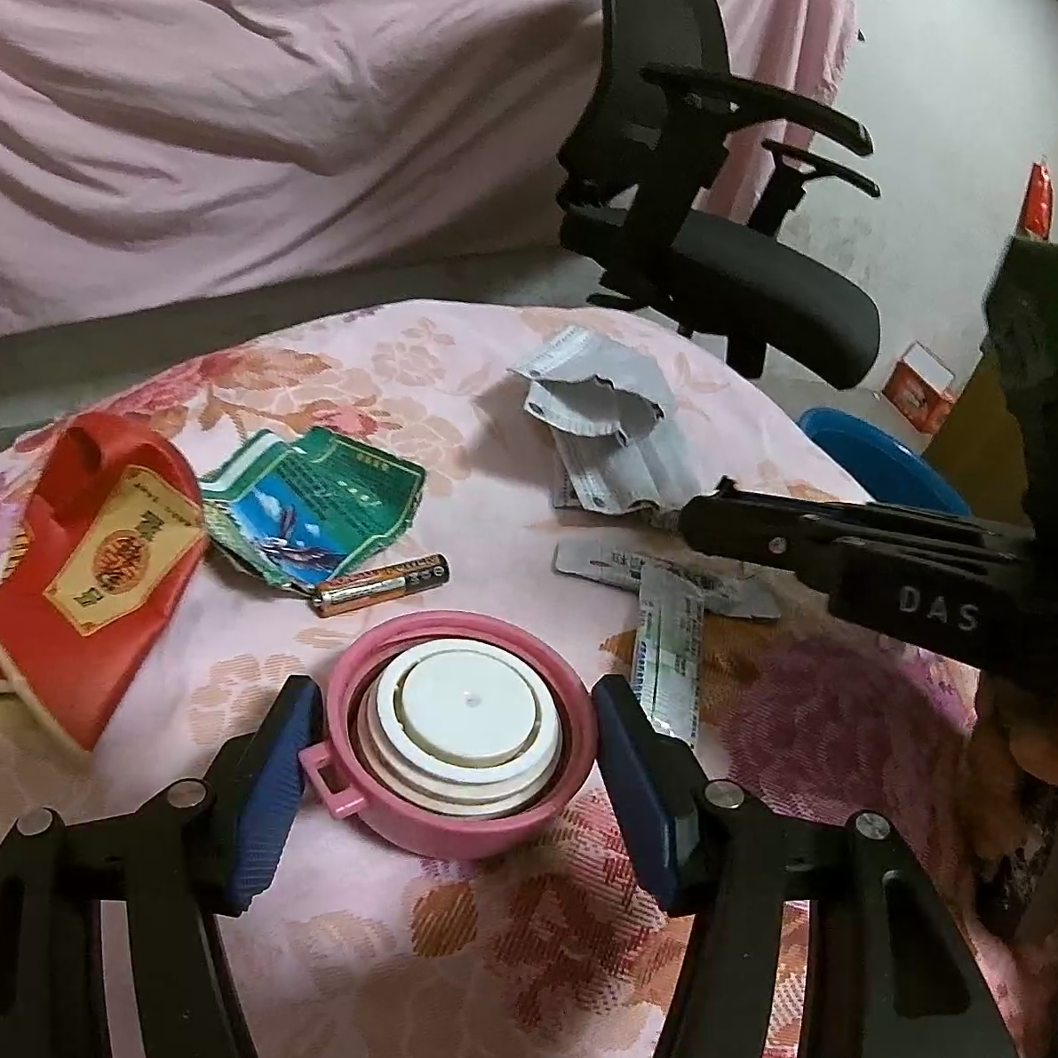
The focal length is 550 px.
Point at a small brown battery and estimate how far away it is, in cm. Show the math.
Location: (381, 585)
Edges: (309, 603), (448, 566)
Size in pixels = √((448 − 309)² + (603 − 566)²) = 144 px
True size ≈ 4.3 cm
Distance from the camera = focal length × true size ÷ size in pixels = 550 × 4.3 ÷ 144 = 16.4 cm
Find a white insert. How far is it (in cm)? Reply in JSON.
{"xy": [460, 731], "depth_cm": 10.2}
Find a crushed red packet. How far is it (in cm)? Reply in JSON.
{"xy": [92, 571], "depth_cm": 12.1}
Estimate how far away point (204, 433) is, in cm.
19.7
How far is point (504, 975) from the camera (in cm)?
8.4
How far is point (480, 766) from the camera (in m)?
0.098
